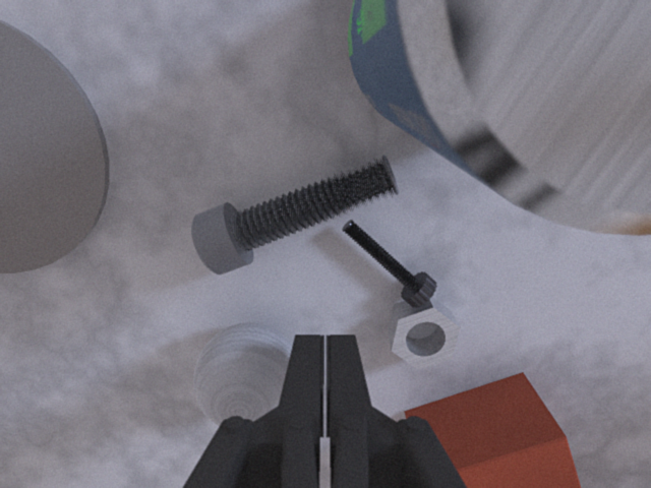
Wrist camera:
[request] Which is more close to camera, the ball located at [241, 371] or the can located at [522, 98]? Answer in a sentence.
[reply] Comparing how far the ball located at [241, 371] and the can located at [522, 98] are from the camera, the nearer is the can.
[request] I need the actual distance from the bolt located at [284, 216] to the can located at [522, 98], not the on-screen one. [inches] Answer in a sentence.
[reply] A string stretched from the bolt located at [284, 216] to the can located at [522, 98] would measure 4.7 inches.
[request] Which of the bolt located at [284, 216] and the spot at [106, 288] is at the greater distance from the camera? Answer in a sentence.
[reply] Seen from the camera, of the bolt located at [284, 216] and the spot at [106, 288] the further one is the spot at [106, 288].
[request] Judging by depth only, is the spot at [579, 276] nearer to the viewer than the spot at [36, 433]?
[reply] yes
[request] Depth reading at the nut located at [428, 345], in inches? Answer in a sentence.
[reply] The nut located at [428, 345] is at a depth of 7.7 inches.
